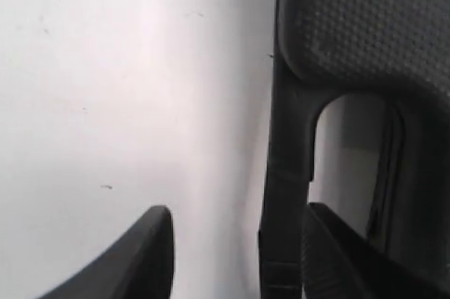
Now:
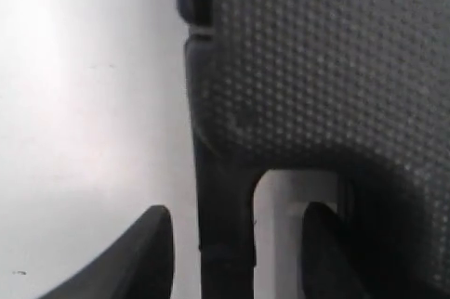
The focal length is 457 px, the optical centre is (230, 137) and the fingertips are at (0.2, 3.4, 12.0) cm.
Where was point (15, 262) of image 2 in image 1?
[103, 178]
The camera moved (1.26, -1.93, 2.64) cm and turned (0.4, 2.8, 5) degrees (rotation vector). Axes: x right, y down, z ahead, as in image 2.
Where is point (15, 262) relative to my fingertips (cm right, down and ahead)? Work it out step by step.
Same point in image 1: (103, 178)
Lens distortion: small
Without the rotation = (103, 178) rotated by (-0.4, -2.8, -5) degrees = (83, 194)
Shift in x = 83 - 15 = 68 px
Pixels from centre = 83 - 230 = -147 px
Depth = (focal length * move right - pixels from centre * move ahead) / shift = (457 * 1.26 - (-147) * 2.64) / 68 = (575.82 - (-388.08)) / 68 = 963.9 / 68 = 14.2 cm
Right of the camera = (x - centre x) * depth / focal length = (15 - 230) * 14.2 / 457 = -6.7 cm
Down from the camera = (y - centre y) * depth / focal length = (262 - 137) * 14.2 / 457 = 3.9 cm
Offset = (right, down, depth) - fingertips = (-6.7, 3.9, 14.2) - (0.2, 3.4, 12.0) = (-6.9, 0.5, 2.2) cm
Would closing now pinch that exact spot? no
